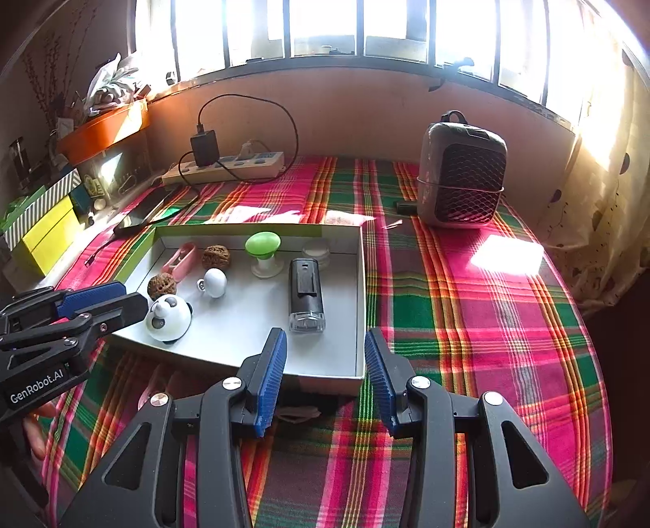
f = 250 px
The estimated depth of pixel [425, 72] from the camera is 326 mm.
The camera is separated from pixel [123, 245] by 286 mm.
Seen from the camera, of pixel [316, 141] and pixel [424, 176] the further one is pixel [316, 141].
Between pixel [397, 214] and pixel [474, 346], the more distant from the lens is pixel [397, 214].
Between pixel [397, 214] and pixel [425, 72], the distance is 310 mm.
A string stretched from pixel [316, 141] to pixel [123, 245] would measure 411 mm.
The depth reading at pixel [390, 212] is 320 mm.
